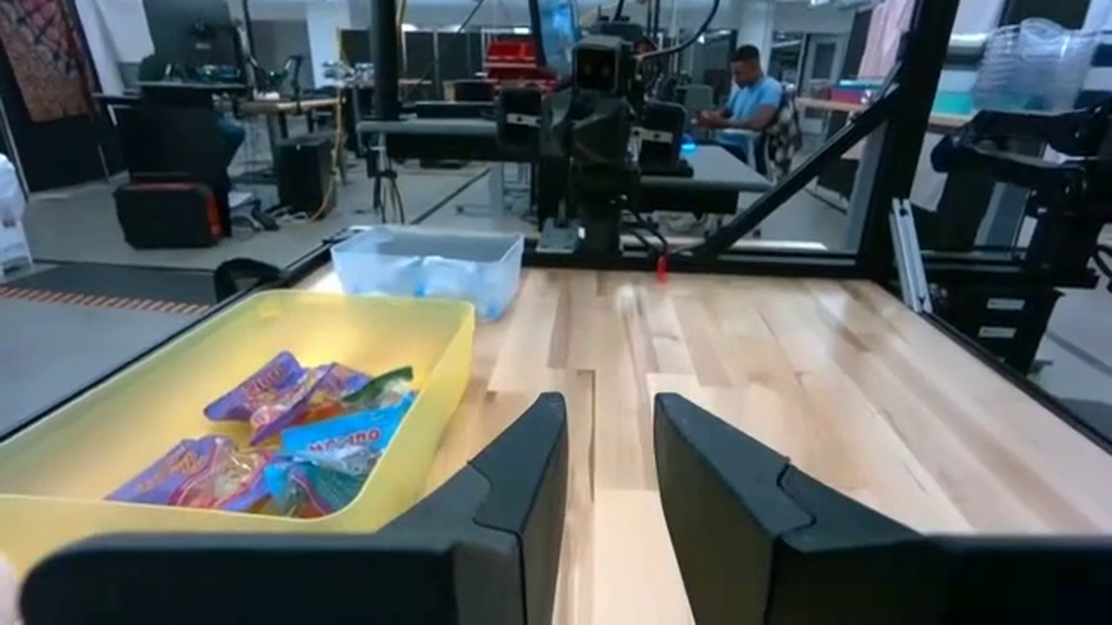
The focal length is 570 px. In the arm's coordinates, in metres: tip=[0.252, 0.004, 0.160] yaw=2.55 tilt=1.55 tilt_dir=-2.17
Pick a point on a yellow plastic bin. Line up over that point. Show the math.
Yellow plastic bin: pixel (98, 441)
Spot straight below the gripper: below the image
Error right in the image ≈ -0.256 m
Error up in the image ≈ 0.160 m
Image right, in the arm's axes = (cos(yaw), sin(yaw)) = (cos(2.55), sin(2.55)) = (-0.830, 0.558)
Image up, in the arm's axes = (-sin(yaw), cos(yaw)) = (-0.558, -0.830)
Move = error right × image right + error up × image up = -0.256 × (-0.830, 0.558) + 0.160 × (-0.558, -0.830) = (0.123, -0.276) m
Target = tip + move = (0.252, 0.004) + (0.123, -0.276) = (0.375, -0.272) m
Distance to move = √(0.123² + (-0.276)²) = 0.302 m
Lined up to begin with (within 0.02 m)? 0.302 ≥ 0.02, so no
